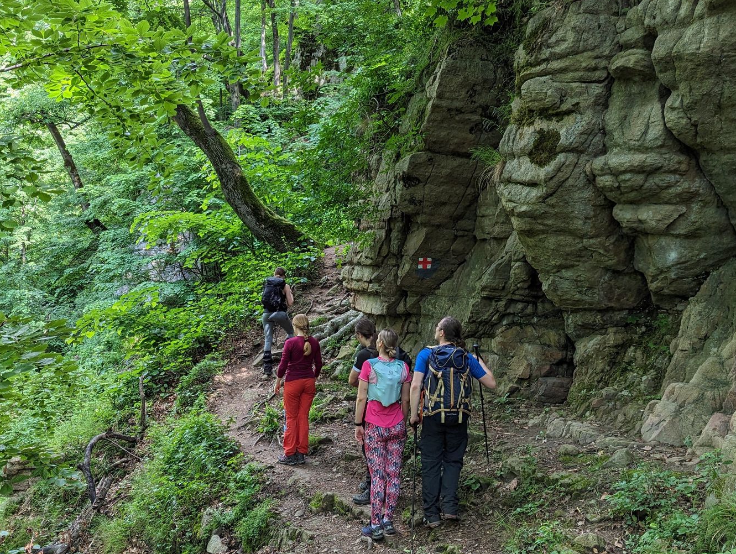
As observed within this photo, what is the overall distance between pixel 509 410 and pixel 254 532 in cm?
375

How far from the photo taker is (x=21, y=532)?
1091 cm

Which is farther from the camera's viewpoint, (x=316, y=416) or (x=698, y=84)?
(x=316, y=416)

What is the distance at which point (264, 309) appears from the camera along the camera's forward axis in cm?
1184

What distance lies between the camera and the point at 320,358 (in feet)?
26.3

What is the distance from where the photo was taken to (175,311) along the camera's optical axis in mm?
12851

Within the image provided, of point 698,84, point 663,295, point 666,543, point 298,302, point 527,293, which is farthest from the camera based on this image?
point 298,302

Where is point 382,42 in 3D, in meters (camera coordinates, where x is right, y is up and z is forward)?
(0.26, 4.43, 11.33)

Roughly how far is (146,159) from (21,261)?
18556 mm

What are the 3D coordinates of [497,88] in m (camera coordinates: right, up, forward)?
(1.97, 2.89, 9.26)

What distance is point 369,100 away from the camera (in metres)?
11.1

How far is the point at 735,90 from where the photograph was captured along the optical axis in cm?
591

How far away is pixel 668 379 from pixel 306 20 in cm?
1577

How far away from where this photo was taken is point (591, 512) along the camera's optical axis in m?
5.35

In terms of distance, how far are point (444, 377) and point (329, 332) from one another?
699 centimetres

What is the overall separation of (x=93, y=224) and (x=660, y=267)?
17.4 m

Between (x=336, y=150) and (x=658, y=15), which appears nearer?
(x=658, y=15)

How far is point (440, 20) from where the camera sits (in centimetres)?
828

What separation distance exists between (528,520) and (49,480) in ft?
13.9

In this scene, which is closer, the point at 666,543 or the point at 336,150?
the point at 666,543

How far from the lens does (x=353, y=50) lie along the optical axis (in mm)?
12460

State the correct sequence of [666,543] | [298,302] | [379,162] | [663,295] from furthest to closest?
[298,302] > [379,162] > [663,295] > [666,543]

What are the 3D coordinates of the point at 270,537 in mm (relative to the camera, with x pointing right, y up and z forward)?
(-1179, -3116, 7006)
